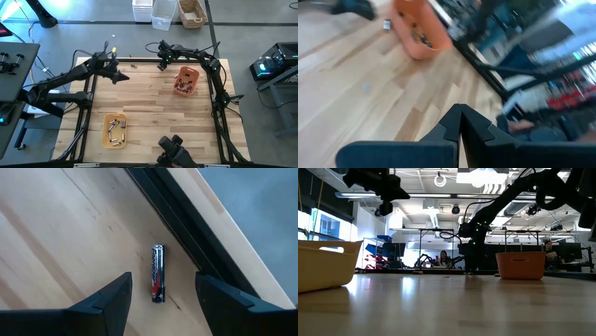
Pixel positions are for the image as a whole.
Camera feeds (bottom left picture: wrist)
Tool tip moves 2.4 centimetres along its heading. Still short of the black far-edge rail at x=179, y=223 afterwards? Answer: No.
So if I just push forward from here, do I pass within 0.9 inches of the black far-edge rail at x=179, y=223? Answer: No.
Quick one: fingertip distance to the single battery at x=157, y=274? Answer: Roughly 0.7 centimetres.
